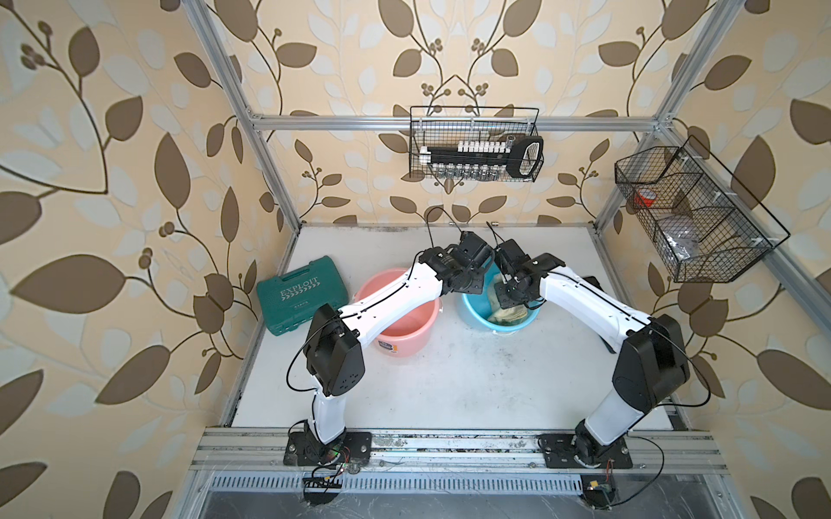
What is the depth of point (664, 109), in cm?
89.4
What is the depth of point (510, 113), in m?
0.925
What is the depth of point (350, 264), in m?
1.105
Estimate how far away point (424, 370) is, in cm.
88.4
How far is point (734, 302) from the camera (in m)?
0.723
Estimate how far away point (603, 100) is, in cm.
90.5
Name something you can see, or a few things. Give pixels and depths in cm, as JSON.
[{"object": "black socket holder rail", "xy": [486, 160], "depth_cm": 87.1}, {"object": "green tool case", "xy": [288, 300], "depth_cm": 96.2}, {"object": "aluminium front rail", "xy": [702, 443], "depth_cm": 77.9}, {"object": "clear plastic bag", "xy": [684, 241], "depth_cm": 73.8}]
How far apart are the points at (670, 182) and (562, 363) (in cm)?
57.9
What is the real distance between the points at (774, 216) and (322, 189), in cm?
117.3
